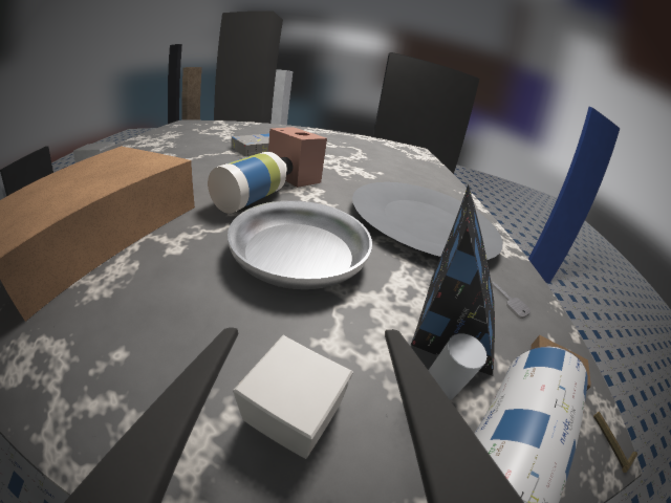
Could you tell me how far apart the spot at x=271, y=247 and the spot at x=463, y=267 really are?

0.19 meters.

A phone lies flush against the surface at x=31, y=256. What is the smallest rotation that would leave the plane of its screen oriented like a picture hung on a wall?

0°.

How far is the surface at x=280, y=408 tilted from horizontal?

0°.

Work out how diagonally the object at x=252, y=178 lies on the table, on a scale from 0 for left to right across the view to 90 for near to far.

64°.

